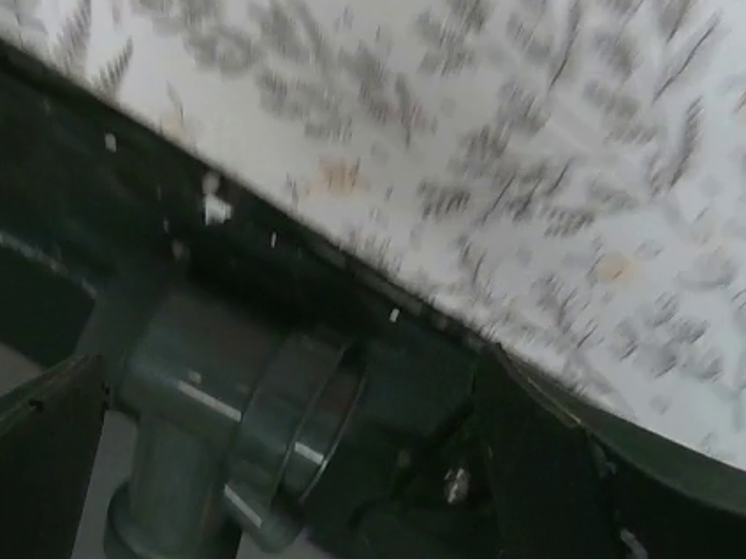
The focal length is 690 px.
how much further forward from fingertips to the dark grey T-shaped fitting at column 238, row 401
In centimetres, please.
3.8 centimetres
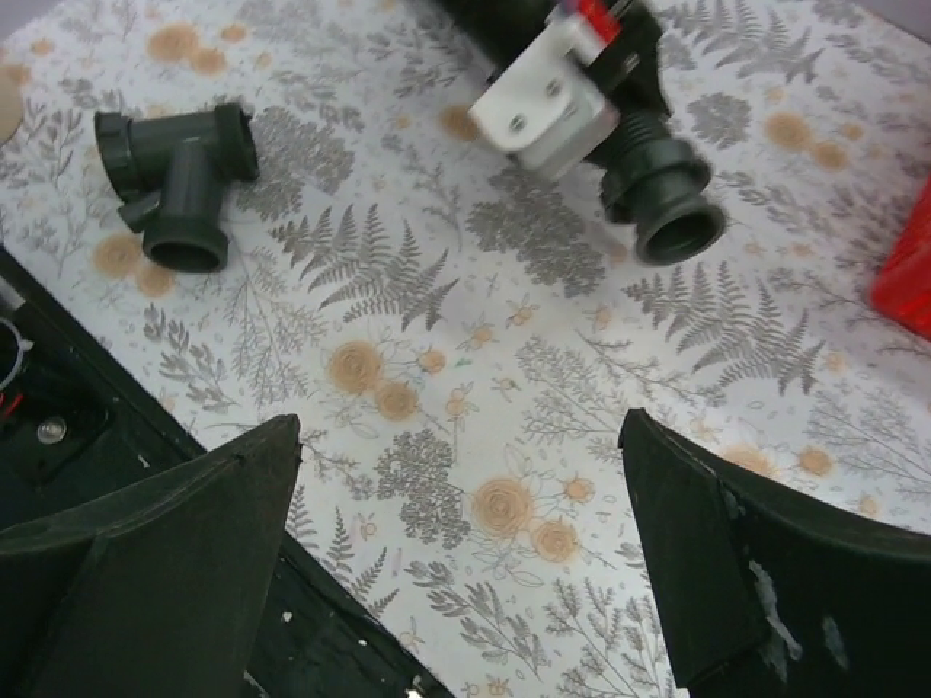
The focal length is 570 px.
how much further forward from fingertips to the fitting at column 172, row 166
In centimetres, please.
29.8 centimetres
